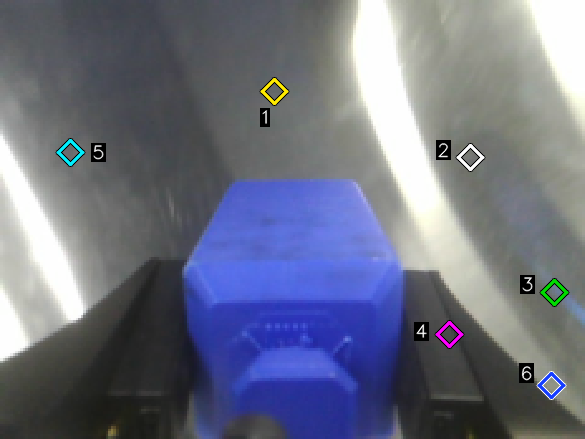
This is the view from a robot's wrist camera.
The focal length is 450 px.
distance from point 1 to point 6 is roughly 10 in
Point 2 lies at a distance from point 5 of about 10 in.
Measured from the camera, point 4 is 3 in away.
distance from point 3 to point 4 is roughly 10 in
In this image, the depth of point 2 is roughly 13 in.
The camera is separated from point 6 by 11 in.
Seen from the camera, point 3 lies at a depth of 12 in.
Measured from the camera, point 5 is 11 in away.
